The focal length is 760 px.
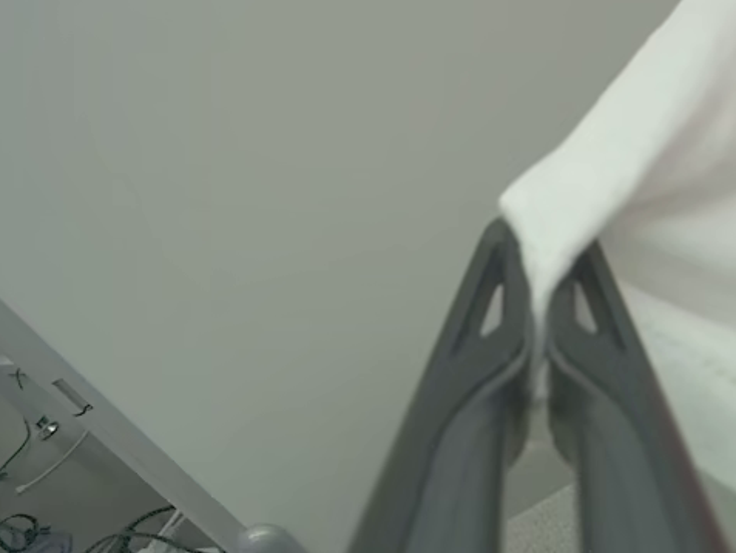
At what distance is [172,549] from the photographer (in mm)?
1059

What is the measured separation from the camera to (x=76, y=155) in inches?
19.17

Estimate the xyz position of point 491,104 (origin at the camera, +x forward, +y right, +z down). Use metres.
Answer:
(0.489, 0.081, -0.115)

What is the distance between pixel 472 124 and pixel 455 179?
0.042 metres

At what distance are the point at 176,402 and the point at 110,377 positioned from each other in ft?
0.164

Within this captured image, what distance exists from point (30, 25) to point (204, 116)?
10.4cm

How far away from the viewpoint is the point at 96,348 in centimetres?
56.8

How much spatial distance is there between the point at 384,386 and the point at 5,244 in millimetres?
280

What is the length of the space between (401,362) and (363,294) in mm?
71

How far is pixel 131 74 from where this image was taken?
1.513 feet

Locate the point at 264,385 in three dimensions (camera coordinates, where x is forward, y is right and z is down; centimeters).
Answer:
(60.2, -7.5, 8.0)

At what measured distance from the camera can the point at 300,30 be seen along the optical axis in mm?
452

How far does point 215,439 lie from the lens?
24.70 inches

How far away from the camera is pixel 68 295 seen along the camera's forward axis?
1.781ft

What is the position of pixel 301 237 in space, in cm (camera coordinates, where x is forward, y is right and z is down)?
(53.2, -4.4, -2.8)

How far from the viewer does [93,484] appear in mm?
1346

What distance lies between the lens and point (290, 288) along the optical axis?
555mm
